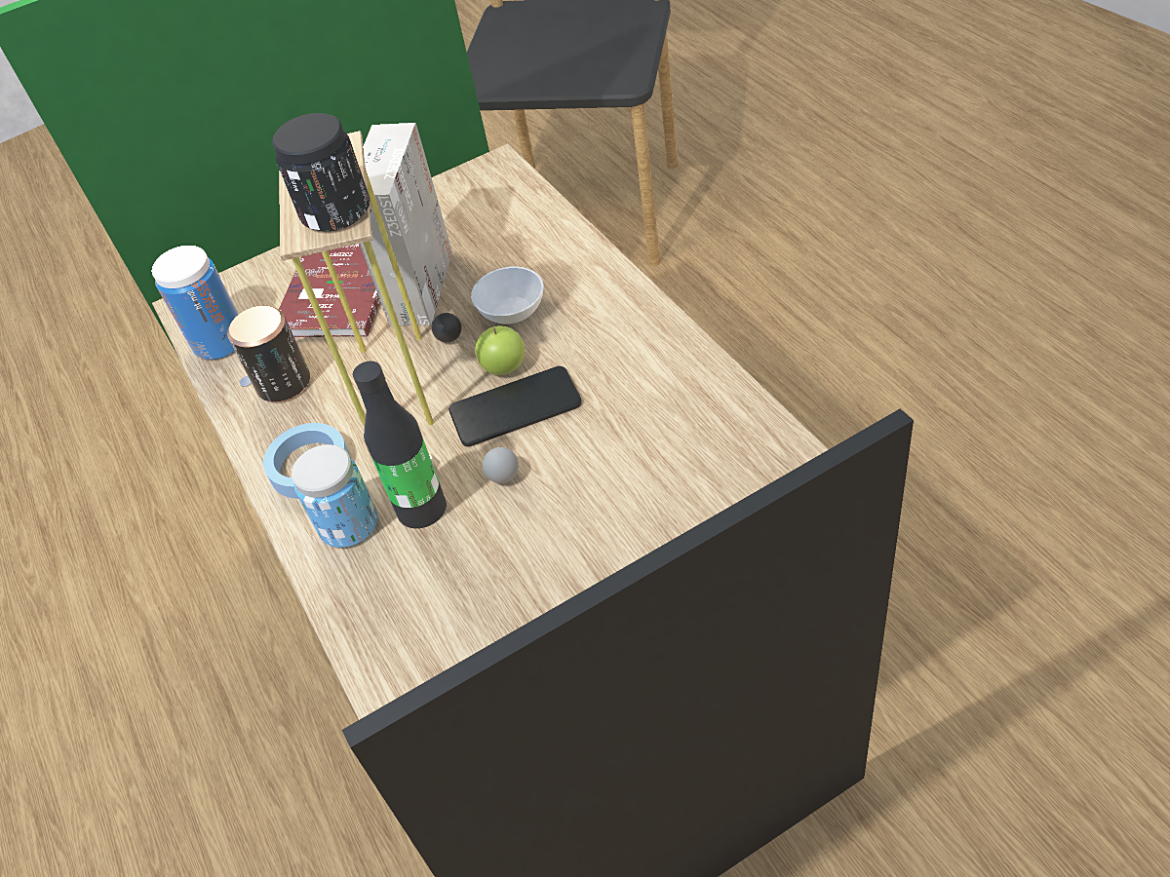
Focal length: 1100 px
> Give me the range from the camera to the spot at (236,331). Measure in feet. Format: JSON
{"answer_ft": 4.5}
> How distant is the can near (269,354) from the jar near (321,171)? Measure in feet. Format: JSON
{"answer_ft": 1.2}
> Tell me: the bowl near (508,294) or the jar near (321,171), which is nearer the camera? Format: JSON
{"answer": "jar"}
